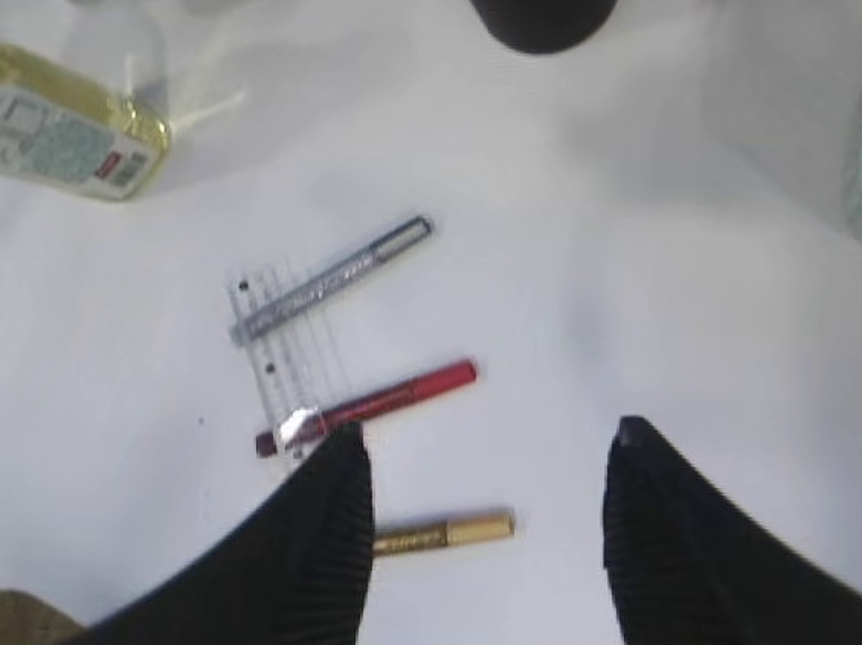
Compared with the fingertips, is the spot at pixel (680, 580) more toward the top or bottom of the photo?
bottom

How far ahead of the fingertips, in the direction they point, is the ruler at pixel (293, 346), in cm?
26.9

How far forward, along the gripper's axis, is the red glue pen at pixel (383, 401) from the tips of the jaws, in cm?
23.3

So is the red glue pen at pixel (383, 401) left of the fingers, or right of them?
left

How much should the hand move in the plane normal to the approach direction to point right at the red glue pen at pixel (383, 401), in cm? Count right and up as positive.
[-4.9, -14.5]

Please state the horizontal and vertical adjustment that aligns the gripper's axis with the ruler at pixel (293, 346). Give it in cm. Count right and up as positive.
[-10.2, -13.2]

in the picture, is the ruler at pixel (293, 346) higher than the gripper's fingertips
yes

